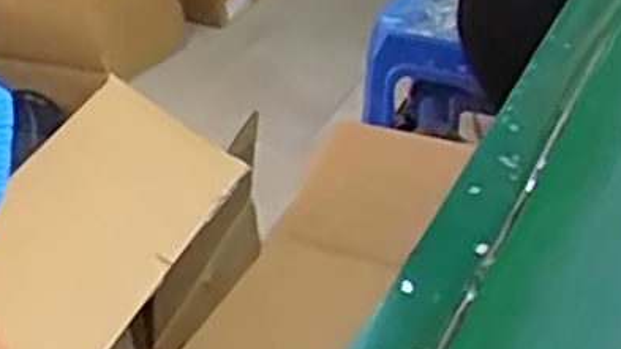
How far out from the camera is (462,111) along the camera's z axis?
1.790 m

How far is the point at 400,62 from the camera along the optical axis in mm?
1511

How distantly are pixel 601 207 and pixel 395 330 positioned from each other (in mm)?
207

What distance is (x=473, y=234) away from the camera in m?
0.724

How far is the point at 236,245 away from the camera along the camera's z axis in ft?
4.979

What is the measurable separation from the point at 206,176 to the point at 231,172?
0.086 ft

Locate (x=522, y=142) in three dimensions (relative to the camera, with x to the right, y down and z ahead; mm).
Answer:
(161, -24, 805)

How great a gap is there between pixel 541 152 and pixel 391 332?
21.2 centimetres

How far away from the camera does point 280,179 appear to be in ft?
6.709

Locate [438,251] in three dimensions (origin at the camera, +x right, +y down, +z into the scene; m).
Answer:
(0.086, 0.052, 0.709)

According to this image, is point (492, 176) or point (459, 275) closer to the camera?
point (459, 275)

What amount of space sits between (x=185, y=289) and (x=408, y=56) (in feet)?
1.503

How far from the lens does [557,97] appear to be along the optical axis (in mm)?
880

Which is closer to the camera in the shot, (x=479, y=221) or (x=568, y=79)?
(x=479, y=221)

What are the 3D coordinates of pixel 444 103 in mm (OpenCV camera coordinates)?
(230, -122, 1814)

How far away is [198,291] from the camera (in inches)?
59.28

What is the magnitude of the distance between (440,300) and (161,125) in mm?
542

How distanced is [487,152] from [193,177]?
1.271 ft

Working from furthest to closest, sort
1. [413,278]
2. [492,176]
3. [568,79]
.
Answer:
[568,79], [492,176], [413,278]

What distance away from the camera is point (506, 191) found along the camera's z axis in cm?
76.5

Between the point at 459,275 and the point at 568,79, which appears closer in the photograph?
the point at 459,275

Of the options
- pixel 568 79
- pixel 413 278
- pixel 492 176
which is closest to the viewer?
pixel 413 278

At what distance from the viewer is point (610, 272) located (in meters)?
0.704
